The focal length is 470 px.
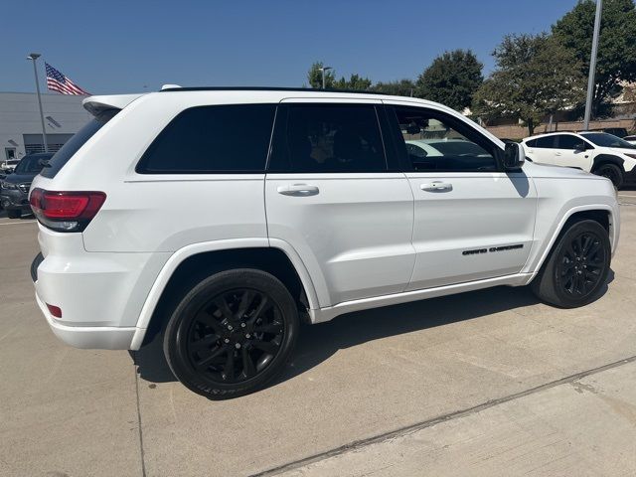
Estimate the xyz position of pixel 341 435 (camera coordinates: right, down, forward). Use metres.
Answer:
(0.13, 1.09, 2.60)

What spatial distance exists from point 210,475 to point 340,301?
1385 mm

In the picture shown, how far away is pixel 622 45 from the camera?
128 ft

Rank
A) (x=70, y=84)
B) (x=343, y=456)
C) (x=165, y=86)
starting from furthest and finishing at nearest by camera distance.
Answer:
(x=70, y=84), (x=165, y=86), (x=343, y=456)

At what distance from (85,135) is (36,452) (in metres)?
1.80

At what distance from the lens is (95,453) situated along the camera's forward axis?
2492mm

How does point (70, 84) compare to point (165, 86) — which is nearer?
point (165, 86)

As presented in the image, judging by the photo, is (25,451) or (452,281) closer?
(25,451)

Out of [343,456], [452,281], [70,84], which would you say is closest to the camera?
[343,456]

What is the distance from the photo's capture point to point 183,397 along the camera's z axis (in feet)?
9.91

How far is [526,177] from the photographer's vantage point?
3.84 meters

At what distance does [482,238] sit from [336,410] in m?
1.80

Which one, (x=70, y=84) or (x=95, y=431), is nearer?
(x=95, y=431)

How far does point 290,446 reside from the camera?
99.2 inches

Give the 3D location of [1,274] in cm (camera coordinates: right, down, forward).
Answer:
(-403, 46, 597)

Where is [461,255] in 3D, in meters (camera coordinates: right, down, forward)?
(1.10, 0.13, 3.61)

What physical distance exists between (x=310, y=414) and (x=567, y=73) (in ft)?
92.5

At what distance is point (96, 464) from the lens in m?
2.41

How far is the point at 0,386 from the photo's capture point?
3154 mm

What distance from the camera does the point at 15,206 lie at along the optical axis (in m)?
11.1

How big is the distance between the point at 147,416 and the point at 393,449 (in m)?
1.45

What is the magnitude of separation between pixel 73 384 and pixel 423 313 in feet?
9.49

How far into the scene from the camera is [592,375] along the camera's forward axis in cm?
317
